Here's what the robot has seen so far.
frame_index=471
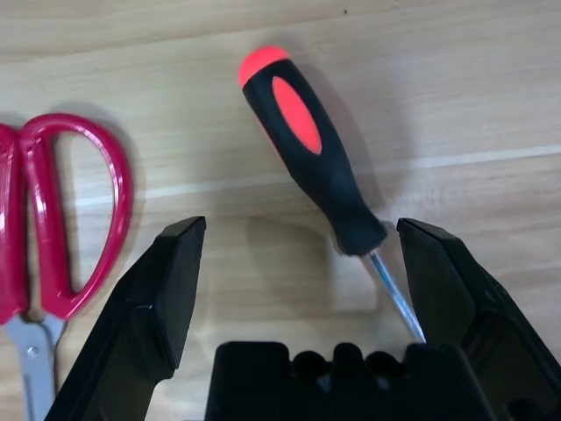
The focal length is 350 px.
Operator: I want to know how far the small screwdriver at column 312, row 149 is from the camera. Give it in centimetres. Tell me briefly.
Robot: 12.4 cm or so.
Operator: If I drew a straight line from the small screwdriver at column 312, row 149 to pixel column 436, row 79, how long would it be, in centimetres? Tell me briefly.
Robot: Estimated: 6.1 cm.
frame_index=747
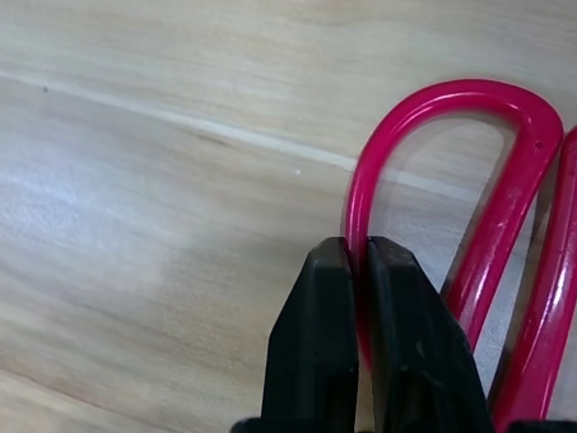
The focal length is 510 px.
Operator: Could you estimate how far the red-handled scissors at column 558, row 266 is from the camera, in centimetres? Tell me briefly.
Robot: 10.6 cm or so.
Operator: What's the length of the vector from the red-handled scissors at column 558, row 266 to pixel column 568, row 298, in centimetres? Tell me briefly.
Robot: Looks like 0.7 cm.
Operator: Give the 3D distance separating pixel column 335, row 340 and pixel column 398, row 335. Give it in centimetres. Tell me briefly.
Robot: My estimate is 1.0 cm.
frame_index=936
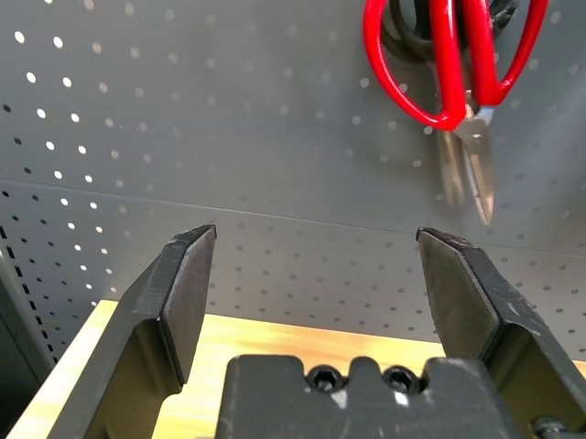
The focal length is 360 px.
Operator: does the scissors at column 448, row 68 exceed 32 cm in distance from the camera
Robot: No.
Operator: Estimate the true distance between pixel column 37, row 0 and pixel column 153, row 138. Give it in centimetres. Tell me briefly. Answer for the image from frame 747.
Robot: I get 6.0 cm.
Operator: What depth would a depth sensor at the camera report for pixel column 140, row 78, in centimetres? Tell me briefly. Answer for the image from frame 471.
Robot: About 14.9 cm.
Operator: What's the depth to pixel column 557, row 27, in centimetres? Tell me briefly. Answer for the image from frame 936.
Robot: The camera is 20.4 cm from pixel column 557, row 27.
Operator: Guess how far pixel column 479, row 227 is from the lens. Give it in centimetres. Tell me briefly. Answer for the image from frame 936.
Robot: About 28.0 cm.
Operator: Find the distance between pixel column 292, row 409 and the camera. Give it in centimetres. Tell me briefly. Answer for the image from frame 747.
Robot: I'd estimate 7.2 cm.
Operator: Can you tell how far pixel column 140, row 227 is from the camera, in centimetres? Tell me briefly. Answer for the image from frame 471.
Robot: 14.6 cm from the camera.
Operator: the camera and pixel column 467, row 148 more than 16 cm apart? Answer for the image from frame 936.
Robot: Yes.
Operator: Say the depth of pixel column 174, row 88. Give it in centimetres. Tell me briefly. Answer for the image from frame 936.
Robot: Its depth is about 23.5 cm.
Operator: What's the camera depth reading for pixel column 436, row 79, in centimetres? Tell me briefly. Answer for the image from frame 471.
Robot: It's roughly 13.8 cm from the lens.
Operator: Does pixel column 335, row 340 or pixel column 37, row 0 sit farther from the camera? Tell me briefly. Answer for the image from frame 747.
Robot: Pixel column 37, row 0 is deeper.
